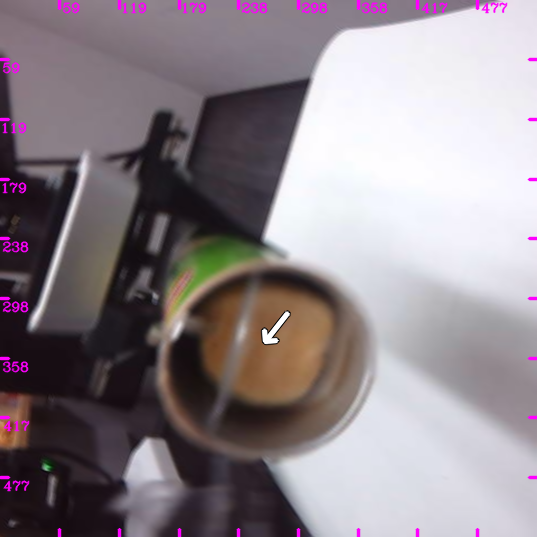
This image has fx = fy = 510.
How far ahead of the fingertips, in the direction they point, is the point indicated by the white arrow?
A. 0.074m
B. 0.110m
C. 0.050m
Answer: A.
